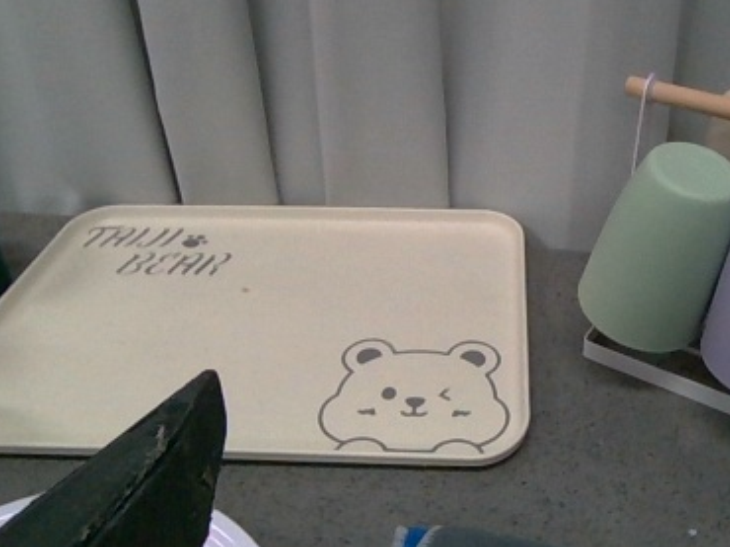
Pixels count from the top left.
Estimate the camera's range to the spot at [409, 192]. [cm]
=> ~65.6 cm
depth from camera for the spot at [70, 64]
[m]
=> ~0.636 m
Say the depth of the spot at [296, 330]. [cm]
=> ~56.9 cm
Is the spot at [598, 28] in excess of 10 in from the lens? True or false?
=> true
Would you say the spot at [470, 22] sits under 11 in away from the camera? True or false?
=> false
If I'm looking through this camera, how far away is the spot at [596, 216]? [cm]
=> ~60.4 cm
